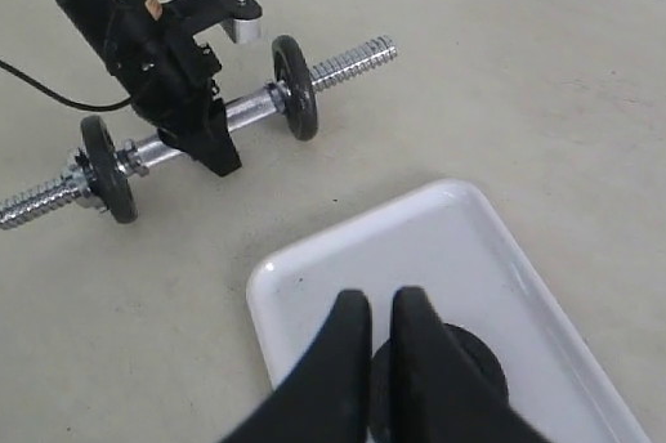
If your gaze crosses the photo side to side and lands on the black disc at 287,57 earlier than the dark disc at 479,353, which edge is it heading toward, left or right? right
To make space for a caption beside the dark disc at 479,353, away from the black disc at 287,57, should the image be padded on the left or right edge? right
